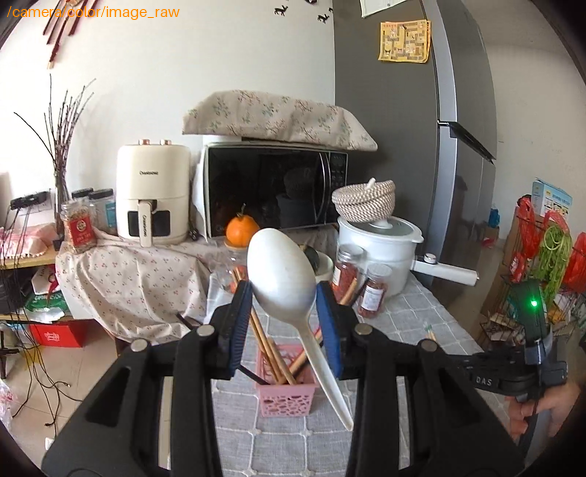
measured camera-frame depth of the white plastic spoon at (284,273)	12.4cm.
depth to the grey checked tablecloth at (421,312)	46.9cm.
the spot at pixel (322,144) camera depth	63.3cm.
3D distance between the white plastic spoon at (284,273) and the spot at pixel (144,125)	86.1cm.
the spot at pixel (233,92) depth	47.9cm.
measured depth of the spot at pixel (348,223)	57.4cm.
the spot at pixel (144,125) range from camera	66.6cm.
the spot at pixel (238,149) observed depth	54.2cm.
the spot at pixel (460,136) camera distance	50.9cm.
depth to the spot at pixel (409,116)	61.7cm.
